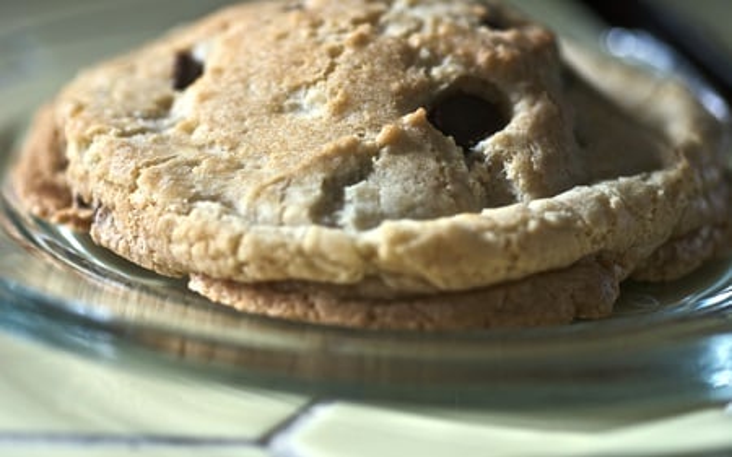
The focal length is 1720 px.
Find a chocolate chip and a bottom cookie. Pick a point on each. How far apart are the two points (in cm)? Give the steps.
Chocolate chip: pixel (467, 117), depth: about 21.4 cm
Bottom cookie: pixel (433, 311), depth: about 19.2 cm
Difference in the image plane: about 2.4 cm
Depth difference = 21.4 - 19.2 = 2.2 cm
Straight-line distance = sqrt(difference in the image plane^2 + depth difference^2) = sqrt(2.4^2 + 2.2^2) = 3.3 cm
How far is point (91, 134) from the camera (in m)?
0.216
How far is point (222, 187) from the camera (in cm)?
20.1
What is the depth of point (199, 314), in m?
0.188
